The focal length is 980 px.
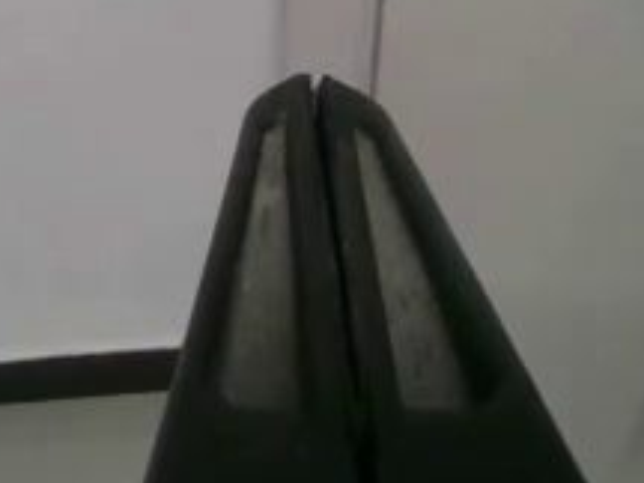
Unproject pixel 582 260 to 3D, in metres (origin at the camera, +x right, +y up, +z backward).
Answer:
(0.154, -0.010, -0.598)

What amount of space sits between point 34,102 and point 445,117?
0.39 m

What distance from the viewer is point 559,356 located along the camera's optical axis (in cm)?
66.7

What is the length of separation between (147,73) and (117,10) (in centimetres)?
6.1

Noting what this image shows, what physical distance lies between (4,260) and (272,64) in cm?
31.2

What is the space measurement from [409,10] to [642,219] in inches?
8.96

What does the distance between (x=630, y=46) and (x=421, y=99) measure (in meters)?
0.10

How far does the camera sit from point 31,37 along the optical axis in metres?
0.70

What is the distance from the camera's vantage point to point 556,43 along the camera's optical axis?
0.47 metres

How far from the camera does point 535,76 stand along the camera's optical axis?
480 mm

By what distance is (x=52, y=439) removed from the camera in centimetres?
97.1

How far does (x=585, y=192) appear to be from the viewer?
1.812 ft

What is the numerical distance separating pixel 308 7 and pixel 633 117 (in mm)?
202

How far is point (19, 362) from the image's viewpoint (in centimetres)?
95.9

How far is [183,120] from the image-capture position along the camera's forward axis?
0.79 m

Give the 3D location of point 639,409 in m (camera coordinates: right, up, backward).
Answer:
(0.228, -0.120, -0.743)

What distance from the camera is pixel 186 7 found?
0.71m

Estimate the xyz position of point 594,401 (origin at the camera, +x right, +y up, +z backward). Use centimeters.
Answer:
(19.1, -11.1, -72.3)
